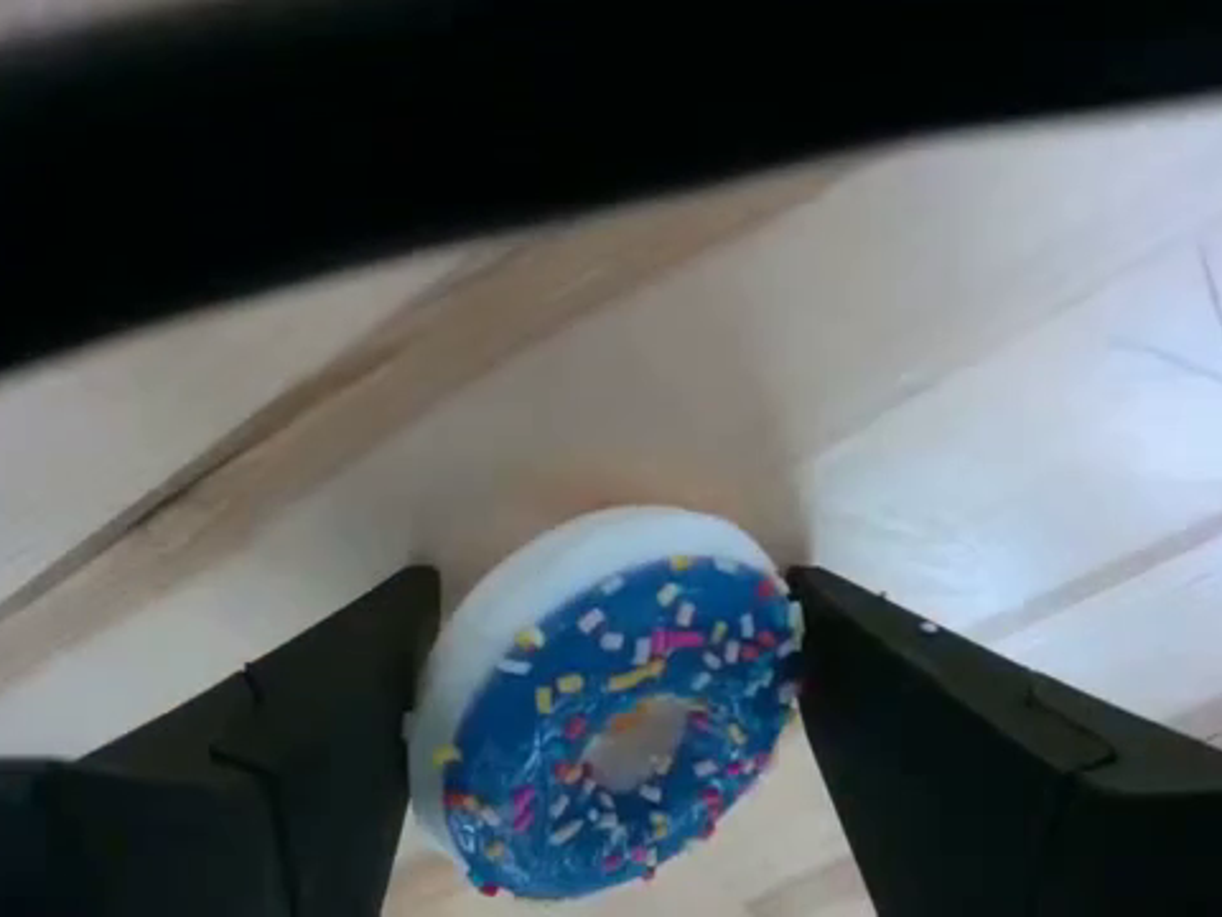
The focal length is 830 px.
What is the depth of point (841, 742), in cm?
9.0
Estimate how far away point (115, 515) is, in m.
0.094
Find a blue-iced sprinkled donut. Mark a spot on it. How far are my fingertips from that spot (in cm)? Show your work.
Where the fingertips would meet: pixel (618, 614), depth ≈ 11.0 cm
Blue-iced sprinkled donut: pixel (609, 714), depth ≈ 8.7 cm
Forward = object depth - fingertip depth = 8.7 - 11.0 = -2.3 cm
Right of the fingertips ≈ -0.3 cm
Down from the fingertips ≈ 0.7 cm
Distance = sqrt(forward^2 + right^2 + down^2) = sqrt((-2.3)^2 + (-0.3)^2 + 0.7^2) = 2.4 cm
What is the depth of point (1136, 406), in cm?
8.7
